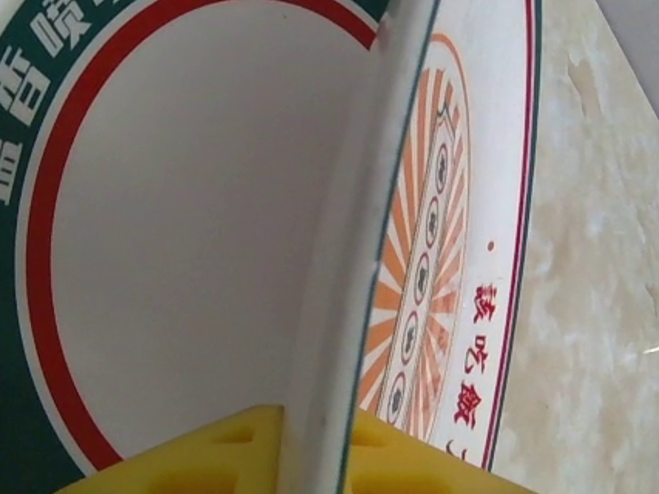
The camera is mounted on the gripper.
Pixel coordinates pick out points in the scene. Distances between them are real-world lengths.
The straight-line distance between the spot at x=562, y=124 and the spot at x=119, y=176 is 25.8 cm.
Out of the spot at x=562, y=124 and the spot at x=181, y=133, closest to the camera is the spot at x=181, y=133.
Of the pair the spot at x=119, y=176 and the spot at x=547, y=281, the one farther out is the spot at x=547, y=281.
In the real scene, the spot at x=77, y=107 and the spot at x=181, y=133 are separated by 2.8 cm, point to point.
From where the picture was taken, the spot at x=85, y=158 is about 12.5 cm away.
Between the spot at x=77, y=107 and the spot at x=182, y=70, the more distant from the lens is the spot at x=182, y=70.
